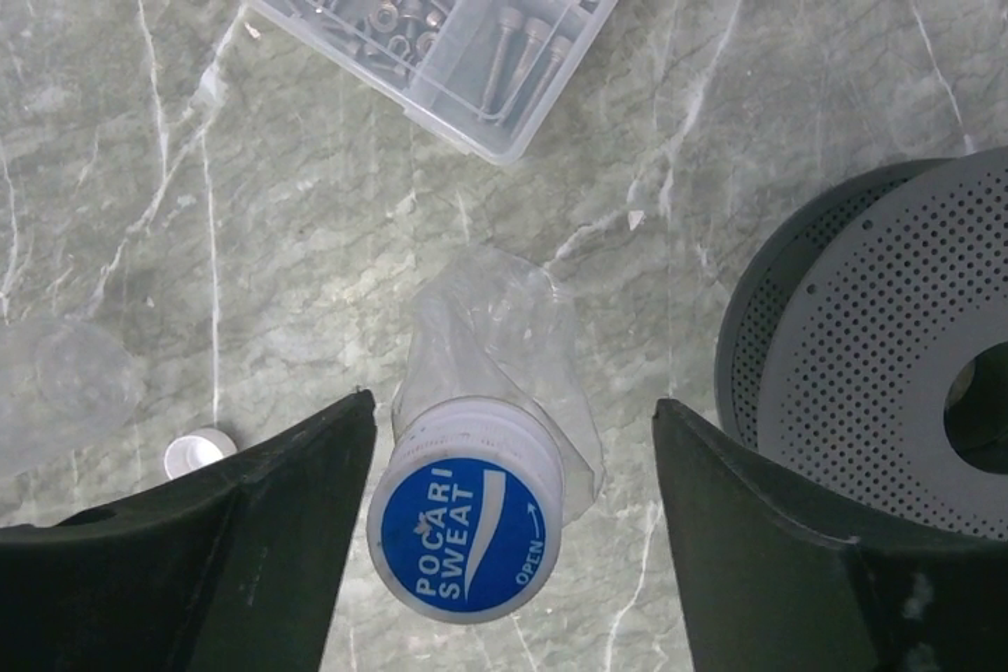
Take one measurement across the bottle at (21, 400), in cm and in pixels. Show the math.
Physical size: about 7.4 cm
Edge pixels: (0, 326), (40, 464)
Size in pixels = sqrt((40 - 0)^2 + (464 - 326)^2) = 144 px
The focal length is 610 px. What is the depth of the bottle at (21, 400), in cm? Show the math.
Depth = focal length * physical size / size in pixels = 610 * 7.4 / 144 = 31.3 cm
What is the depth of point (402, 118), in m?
0.281
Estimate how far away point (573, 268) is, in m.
0.292
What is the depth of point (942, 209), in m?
0.217
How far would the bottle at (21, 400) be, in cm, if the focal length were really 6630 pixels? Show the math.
Depth = focal length * physical size / size in pixels = 6630 * 7.4 / 144 = 340.7 cm
